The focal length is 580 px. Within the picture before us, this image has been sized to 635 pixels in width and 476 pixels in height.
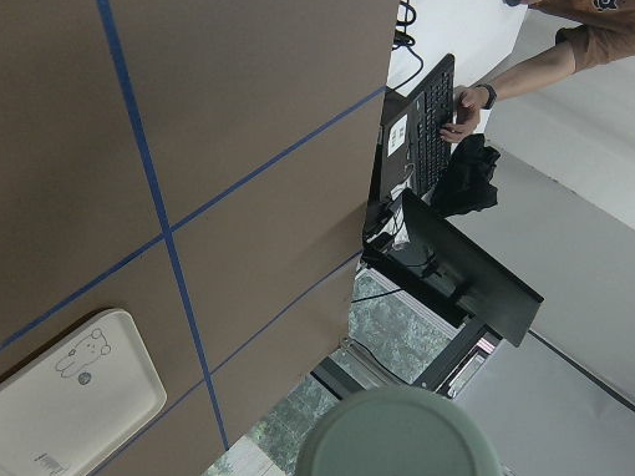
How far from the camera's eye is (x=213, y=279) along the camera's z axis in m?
0.811

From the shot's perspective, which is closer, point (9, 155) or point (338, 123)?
point (9, 155)

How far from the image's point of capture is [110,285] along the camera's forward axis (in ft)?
2.137

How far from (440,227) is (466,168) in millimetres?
546

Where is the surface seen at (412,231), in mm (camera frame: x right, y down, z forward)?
(198, -14, 1200)

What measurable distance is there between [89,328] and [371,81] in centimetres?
49.0

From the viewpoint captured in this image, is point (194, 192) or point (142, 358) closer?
point (194, 192)

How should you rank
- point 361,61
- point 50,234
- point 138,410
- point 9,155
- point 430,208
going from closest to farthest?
1. point 9,155
2. point 50,234
3. point 361,61
4. point 138,410
5. point 430,208

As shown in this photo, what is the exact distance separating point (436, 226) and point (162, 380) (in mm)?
550

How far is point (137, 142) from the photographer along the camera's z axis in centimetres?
55.7

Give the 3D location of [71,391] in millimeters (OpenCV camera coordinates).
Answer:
(-303, 190, 712)

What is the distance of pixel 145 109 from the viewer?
21.30 inches

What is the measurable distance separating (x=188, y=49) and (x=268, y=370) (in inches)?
30.93

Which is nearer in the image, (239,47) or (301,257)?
(239,47)

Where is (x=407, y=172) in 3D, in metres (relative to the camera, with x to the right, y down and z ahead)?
(0.200, -0.145, 1.284)

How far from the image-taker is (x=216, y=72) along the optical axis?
58.0 centimetres

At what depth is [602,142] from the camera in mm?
2379

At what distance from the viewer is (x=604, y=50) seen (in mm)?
1458

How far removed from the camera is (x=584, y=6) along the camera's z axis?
144.1 centimetres

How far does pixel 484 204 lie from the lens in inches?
64.17

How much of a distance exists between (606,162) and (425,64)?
5.077 ft

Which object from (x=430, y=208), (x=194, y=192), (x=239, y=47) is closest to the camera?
(x=239, y=47)

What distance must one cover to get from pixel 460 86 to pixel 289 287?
0.662 metres
